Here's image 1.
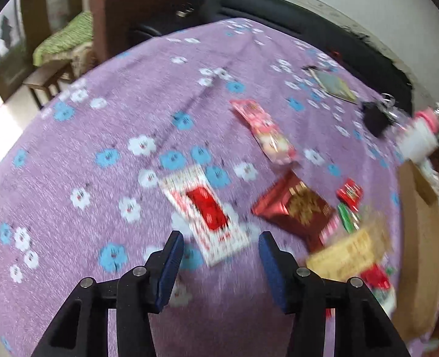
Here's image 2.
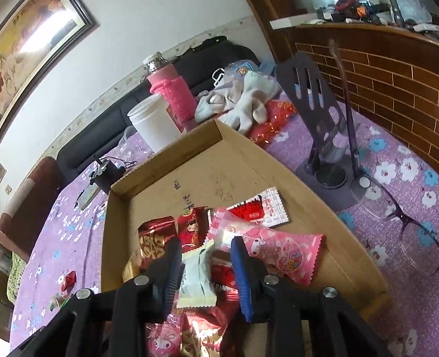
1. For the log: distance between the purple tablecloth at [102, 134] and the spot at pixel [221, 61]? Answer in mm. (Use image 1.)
roughly 204 millimetres
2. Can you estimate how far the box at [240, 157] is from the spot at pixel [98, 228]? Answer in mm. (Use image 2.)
Roughly 273 millimetres.
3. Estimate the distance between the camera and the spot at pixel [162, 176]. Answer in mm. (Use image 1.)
I'd say 151 millimetres.
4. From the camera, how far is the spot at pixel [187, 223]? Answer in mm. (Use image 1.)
The camera is 138 millimetres from the spot at pixel [187, 223].
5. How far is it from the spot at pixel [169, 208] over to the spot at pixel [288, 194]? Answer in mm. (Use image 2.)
About 148 millimetres.
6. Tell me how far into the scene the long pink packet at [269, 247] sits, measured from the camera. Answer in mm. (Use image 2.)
The long pink packet at [269, 247] sits about 133 millimetres away.
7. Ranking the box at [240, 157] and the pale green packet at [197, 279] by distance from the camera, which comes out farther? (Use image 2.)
The box is the more distant one.
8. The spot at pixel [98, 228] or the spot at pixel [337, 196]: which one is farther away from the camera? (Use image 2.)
The spot at pixel [98, 228].
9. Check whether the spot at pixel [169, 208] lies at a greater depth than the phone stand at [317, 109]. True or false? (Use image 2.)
true
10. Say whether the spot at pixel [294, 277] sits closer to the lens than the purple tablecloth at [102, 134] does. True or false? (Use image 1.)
true
